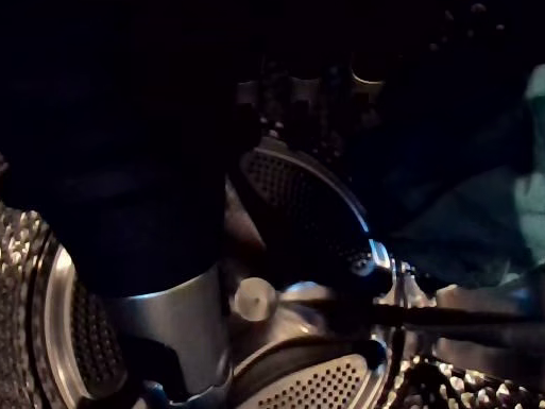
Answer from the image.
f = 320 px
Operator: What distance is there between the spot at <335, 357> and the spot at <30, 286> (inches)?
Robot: 17.5in
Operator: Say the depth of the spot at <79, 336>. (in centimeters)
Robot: 40.1cm
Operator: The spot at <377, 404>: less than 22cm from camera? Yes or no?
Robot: no
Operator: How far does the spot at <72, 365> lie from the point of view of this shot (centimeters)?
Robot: 39.3cm
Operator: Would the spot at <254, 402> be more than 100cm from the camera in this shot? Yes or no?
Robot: no
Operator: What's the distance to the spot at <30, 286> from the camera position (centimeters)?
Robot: 37.4cm
